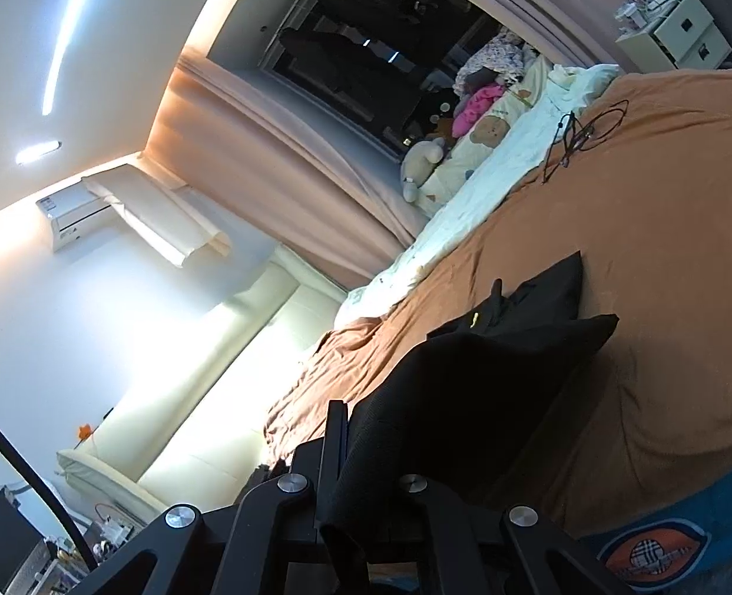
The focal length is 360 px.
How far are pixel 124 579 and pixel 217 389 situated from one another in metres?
1.556

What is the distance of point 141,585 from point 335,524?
0.136ft

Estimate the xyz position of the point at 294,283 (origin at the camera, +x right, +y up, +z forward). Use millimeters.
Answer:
(-425, 88, 2188)

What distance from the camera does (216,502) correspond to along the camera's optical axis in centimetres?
107.9

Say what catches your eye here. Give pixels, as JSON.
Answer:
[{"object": "orange blanket", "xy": [679, 275]}, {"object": "thin black cable", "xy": [579, 134]}, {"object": "black garment", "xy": [473, 369]}]

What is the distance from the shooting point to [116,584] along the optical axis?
0.038 metres

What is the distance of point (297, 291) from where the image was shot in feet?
7.018

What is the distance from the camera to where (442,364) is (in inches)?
4.49

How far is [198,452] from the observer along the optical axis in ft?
3.911

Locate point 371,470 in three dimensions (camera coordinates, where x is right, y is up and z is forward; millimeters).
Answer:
(1, -39, 78)

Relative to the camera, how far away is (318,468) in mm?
90

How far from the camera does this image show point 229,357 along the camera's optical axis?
63.42 inches

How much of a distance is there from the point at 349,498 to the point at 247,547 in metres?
0.025

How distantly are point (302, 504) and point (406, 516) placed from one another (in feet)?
0.077

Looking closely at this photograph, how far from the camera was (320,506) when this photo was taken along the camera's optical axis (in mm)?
73
